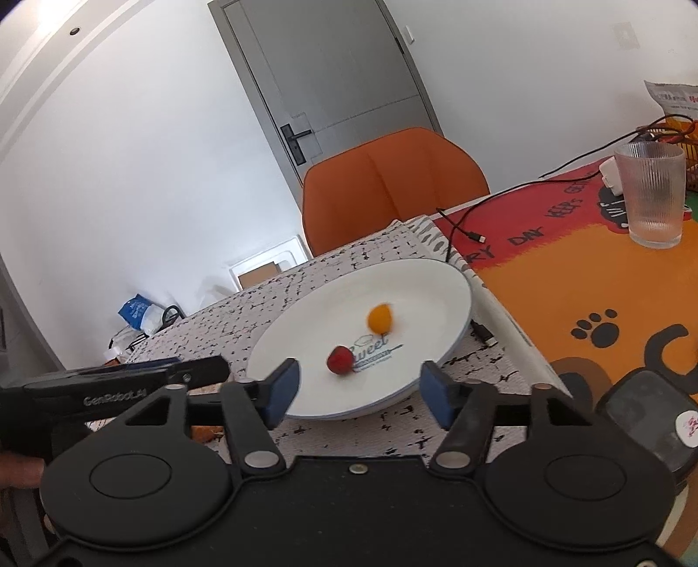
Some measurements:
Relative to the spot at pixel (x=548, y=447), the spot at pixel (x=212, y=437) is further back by 7.9 inches.
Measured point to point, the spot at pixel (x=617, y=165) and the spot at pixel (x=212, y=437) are 18.9 inches apart.
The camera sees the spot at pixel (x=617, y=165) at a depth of 9.3 inches.
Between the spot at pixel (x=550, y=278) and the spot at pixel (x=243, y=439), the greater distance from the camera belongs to the spot at pixel (x=550, y=278).
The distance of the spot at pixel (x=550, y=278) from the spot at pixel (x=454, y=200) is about 21.3 inches.
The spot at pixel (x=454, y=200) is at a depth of 30.4 inches.
